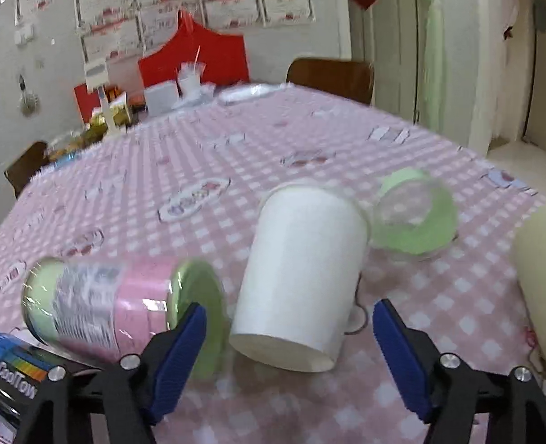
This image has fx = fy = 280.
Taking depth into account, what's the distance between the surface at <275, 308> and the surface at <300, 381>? 56 millimetres.
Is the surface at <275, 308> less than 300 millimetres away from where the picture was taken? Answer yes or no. Yes.
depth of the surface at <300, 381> 133 millimetres.
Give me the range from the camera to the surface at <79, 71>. 838 millimetres.
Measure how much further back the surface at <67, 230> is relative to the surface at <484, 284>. 142 millimetres.
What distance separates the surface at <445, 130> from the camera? 1827 millimetres.
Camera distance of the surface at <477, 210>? 222 millimetres.
